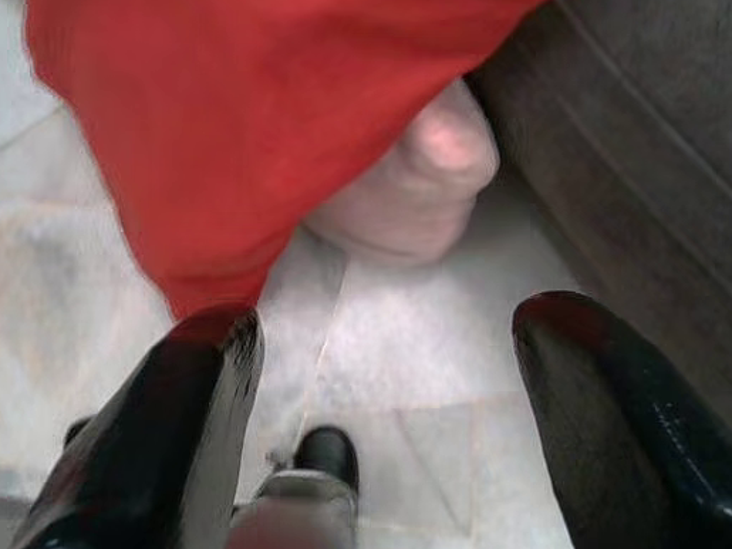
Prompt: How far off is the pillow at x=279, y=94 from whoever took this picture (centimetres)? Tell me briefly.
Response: The z-distance from the camera to the pillow at x=279, y=94 is 27.9 cm.

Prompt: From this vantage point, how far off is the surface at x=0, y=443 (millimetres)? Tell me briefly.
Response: Measured from the camera, the surface at x=0, y=443 is 651 mm away.

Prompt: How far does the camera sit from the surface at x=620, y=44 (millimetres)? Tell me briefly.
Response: From the lens, the surface at x=620, y=44 is about 258 mm away.

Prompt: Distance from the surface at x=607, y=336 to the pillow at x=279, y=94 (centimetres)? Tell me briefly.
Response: The Euclidean distance from the pillow at x=279, y=94 to the surface at x=607, y=336 measures 23.4 cm.

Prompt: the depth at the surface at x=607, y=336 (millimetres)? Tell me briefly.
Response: From the viewpoint of this photo, the surface at x=607, y=336 is 79 mm away.

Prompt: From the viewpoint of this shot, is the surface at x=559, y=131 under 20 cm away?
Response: no

